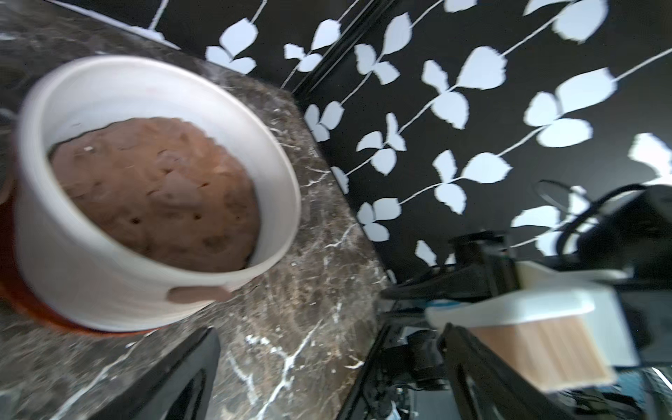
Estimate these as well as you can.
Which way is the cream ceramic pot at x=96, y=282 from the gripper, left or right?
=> left
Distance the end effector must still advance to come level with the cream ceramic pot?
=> 0.045 meters
